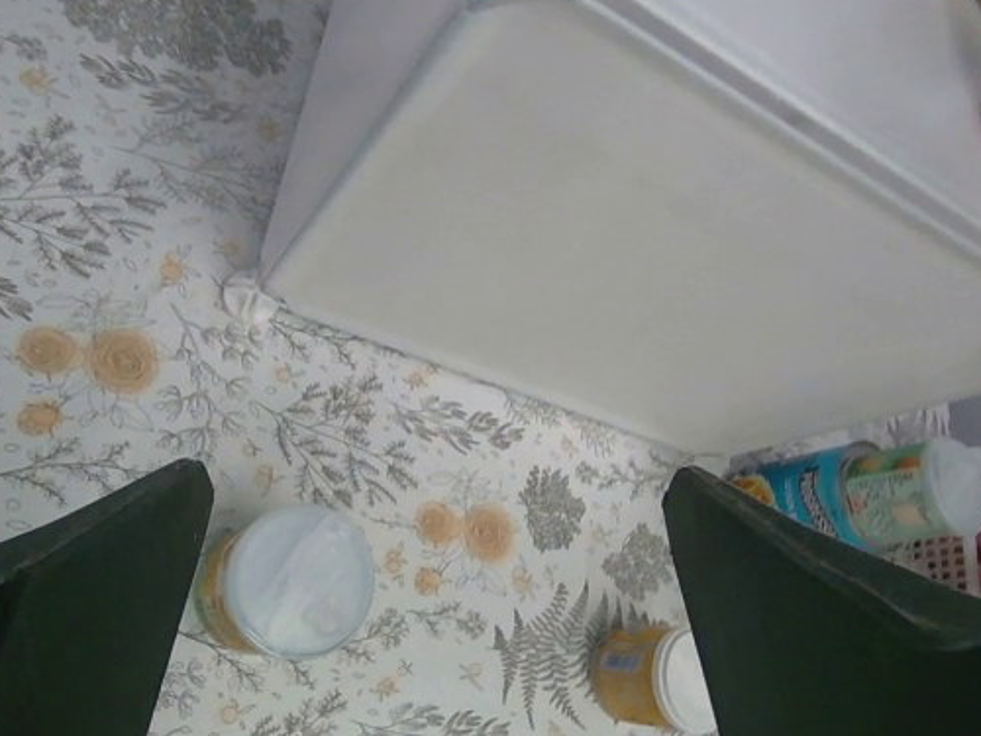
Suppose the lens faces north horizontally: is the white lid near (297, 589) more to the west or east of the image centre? west
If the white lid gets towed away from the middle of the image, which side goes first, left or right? left
